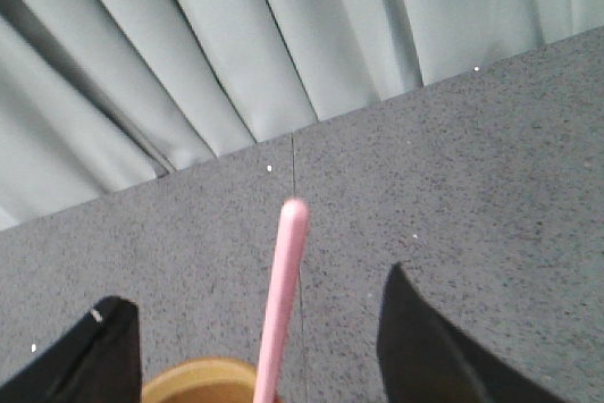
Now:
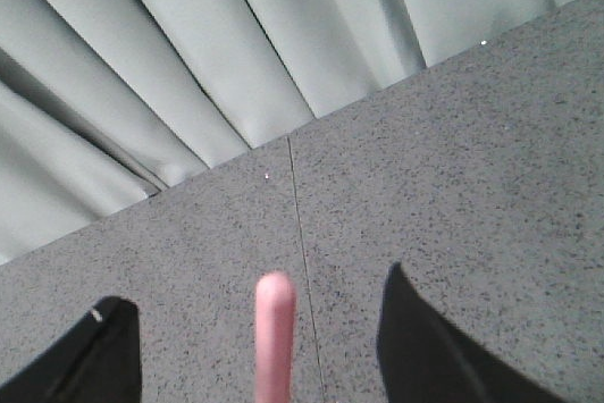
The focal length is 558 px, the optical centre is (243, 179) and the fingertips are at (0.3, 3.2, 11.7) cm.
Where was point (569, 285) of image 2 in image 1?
[524, 279]
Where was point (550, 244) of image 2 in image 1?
[512, 245]
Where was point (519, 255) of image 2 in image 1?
[484, 253]
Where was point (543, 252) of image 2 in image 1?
[505, 251]
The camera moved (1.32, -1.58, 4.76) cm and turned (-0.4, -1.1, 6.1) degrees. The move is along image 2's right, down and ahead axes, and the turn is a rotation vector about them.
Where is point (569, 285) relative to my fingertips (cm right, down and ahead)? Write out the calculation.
Same point in image 1: (524, 279)
Lens distortion: small
With the camera's turn undone = (524, 279) rotated by (0.4, 1.1, -6.1) degrees = (546, 245)
Disparity in y = 245 - 285 = -40 px
Pixels from centre = 245 - 179 = 66 px
Depth = (focal length * move down - pixels from centre * move ahead) / disparity = (558 * (-1.58) - 66 * 4.76) / (-40) = (-881.64 - 314.16) / (-40) = -1195.8 / (-40) = 29.9 cm
Right of the camera ≈ 17.2 cm
Down from the camera ≈ 5.6 cm
Offset = (right, down, depth) - fingertips = (17.2, 5.6, 29.9) - (0.3, 3.2, 11.7) = (16.9, 2.4, 18.2) cm
Would closing now pinch that exact spot? no
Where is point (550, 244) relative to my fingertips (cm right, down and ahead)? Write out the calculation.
Same point in image 1: (512, 245)
Lens distortion: small
With the camera's turn undone = (512, 245) rotated by (0.4, 1.1, -6.1) degrees = (530, 212)
Disparity in y = 212 - 244 = -32 px
Pixels from centre = 212 - 179 = 33 px
Depth = (focal length * move down - pixels from centre * move ahead) / disparity = (558 * (-1.58) - 33 * 4.76) / (-32) = (-881.64 - 157.08) / (-32) = -1038.72 / (-32) = 32.5 cm
Right of the camera ≈ 17.6 cm
Down from the camera ≈ 3.7 cm
Offset = (right, down, depth) - fingertips = (17.6, 3.7, 32.5) - (0.3, 3.2, 11.7) = (17.3, 0.5, 20.8) cm
Would closing now pinch that exact spot? no
